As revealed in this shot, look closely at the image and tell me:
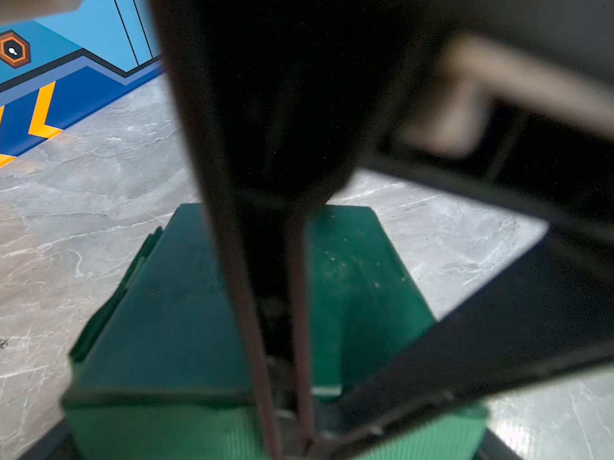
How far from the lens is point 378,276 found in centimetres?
9.5

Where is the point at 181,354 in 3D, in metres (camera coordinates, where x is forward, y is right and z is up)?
(0.066, -0.028, -0.026)

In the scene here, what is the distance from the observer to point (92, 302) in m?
0.266

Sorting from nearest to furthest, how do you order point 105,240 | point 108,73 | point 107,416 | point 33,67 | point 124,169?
point 107,416
point 105,240
point 124,169
point 33,67
point 108,73

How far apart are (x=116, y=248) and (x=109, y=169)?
5.62 inches

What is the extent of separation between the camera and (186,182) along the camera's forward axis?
0.371 meters

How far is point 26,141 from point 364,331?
61.5 centimetres

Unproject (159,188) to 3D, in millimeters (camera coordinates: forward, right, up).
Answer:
(361, -187, 50)

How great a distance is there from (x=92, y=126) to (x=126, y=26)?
0.693 feet

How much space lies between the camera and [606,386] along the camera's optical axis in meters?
0.245

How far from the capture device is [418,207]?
0.349m

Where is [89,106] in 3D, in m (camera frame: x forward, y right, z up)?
(0.506, -0.403, 0.213)

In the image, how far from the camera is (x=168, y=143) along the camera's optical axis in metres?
0.421

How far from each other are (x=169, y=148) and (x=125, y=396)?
0.415 m

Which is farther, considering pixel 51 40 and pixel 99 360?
pixel 51 40

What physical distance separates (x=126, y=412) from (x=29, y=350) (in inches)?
10.86

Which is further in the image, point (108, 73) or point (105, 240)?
point (108, 73)

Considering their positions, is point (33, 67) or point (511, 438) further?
point (33, 67)

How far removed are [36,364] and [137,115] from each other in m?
0.378

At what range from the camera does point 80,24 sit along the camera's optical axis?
1.479 ft

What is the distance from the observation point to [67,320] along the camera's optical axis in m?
0.255

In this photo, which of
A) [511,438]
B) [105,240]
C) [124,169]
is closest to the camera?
[511,438]

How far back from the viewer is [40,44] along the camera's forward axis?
1.354ft
